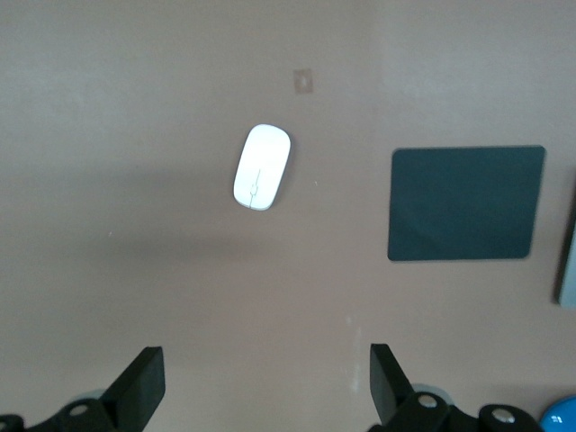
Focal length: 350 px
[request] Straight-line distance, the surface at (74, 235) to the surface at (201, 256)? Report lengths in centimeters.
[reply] 18.8 cm
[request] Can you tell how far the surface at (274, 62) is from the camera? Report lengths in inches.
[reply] 17.5 in
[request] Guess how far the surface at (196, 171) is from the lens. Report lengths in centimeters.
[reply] 48.1 cm
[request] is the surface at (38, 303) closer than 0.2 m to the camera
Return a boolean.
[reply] False
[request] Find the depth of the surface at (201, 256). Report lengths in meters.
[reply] 0.512 m
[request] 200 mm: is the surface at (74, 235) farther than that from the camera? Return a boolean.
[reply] True
